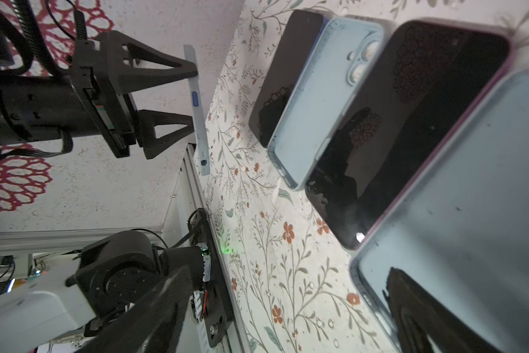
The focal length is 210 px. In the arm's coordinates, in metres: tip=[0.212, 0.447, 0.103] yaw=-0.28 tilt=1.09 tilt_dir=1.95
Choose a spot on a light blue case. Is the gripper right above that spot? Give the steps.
Light blue case: pixel (490, 208)
Where the gripper would land: (372, 265)
Gap right in the image ≈ 0.067 m
Gap up in the image ≈ 0.030 m
Image right, in the arm's axes = (cos(yaw), sin(yaw)) = (cos(-0.28), sin(-0.28)) = (0.961, -0.276)
Image up, in the arm's axes = (-sin(yaw), cos(yaw)) = (0.276, 0.961)
Move = gap right * image right + gap up * image up = 0.067 * (0.961, -0.276) + 0.030 * (0.276, 0.961) = (0.073, 0.010) m
New position = tip + move = (0.212, 0.447) + (0.073, 0.010) = (0.285, 0.457) m
Length of the move = sqrt(0.073^2 + 0.010^2) = 0.074 m
Lined up (within 0.02 m)? 0.074 >= 0.02, so no
